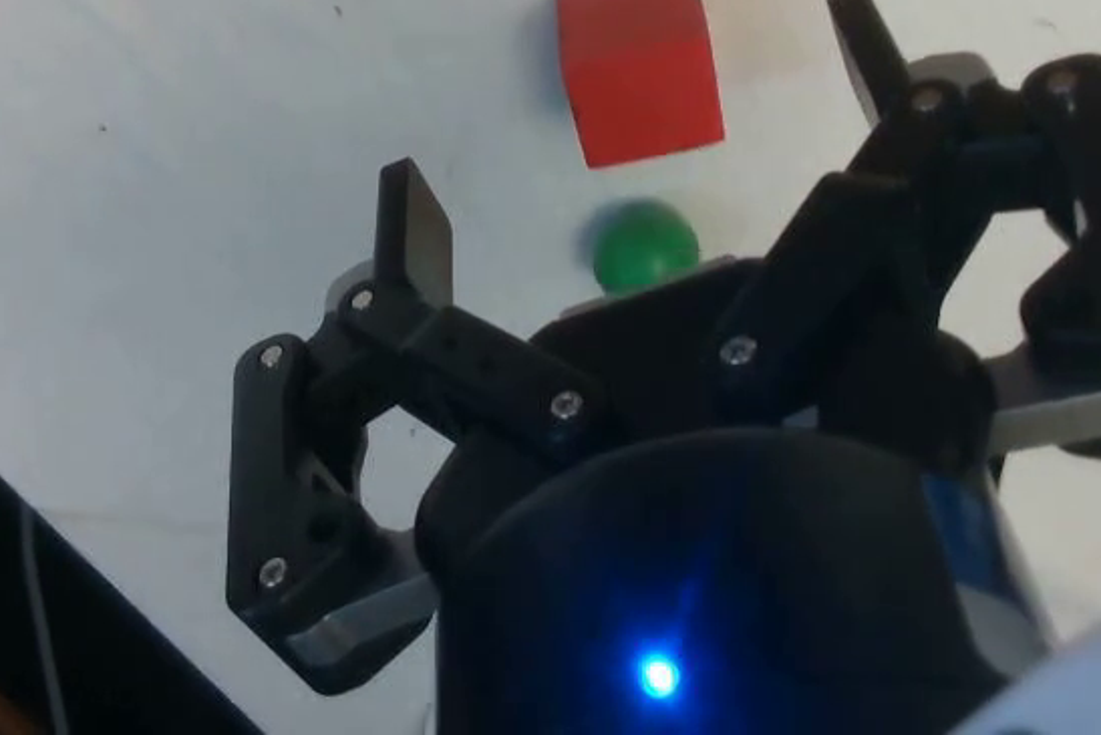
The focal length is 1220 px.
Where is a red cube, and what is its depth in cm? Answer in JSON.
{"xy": [643, 63], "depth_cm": 40.2}
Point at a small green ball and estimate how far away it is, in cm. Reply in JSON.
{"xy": [647, 246], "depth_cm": 48.7}
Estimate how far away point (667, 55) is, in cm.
40.0
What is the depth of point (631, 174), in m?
0.500
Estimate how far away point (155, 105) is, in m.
0.479
